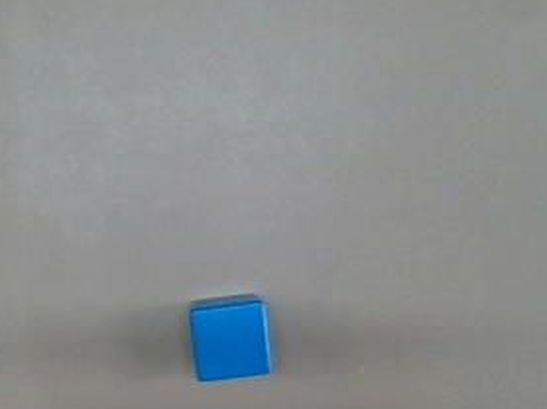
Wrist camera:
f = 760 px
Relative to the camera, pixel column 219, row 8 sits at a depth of 54.4 centimetres.
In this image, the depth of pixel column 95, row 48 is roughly 53.5 centimetres.
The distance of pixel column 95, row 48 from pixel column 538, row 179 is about 32.3 centimetres.
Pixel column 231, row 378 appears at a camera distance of 50.0 centimetres.
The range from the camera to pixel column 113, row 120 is 53.6 centimetres.
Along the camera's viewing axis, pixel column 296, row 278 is 55.0 centimetres out.
